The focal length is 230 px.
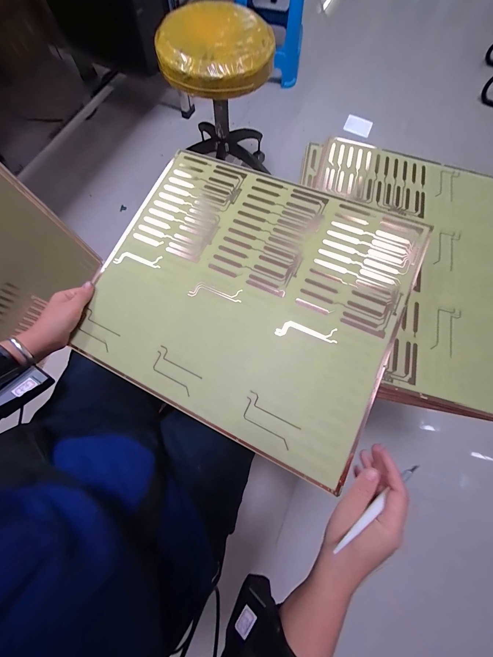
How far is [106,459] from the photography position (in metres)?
0.326

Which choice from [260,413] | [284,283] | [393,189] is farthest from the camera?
[393,189]

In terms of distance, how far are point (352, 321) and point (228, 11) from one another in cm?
92.2

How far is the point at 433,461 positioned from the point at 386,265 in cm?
185.5

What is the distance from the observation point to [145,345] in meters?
0.382

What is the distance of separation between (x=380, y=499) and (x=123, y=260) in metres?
0.512

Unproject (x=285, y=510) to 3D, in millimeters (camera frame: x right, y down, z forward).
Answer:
(119, 555, 711)

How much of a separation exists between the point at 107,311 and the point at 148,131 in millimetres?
1219

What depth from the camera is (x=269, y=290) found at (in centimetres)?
37.8

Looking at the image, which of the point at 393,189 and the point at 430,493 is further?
the point at 430,493

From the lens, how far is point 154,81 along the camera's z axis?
41.98 inches

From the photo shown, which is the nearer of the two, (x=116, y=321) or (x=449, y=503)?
(x=116, y=321)

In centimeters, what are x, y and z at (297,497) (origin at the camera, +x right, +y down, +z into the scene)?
(15.6, 51.9, 71.6)

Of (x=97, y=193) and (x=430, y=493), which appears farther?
(x=430, y=493)

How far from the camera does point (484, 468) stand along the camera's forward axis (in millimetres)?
1325

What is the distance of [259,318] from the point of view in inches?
14.54

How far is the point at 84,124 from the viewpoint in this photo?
1.005 m

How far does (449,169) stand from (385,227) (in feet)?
0.874

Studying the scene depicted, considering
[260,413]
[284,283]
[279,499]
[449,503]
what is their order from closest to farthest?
[260,413]
[284,283]
[279,499]
[449,503]

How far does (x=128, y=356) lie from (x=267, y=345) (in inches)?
8.87

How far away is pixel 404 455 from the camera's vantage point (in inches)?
68.67

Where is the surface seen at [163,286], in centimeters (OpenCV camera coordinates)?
(-14.3, -7.2, 40.4)

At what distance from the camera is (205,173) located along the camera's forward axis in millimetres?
457
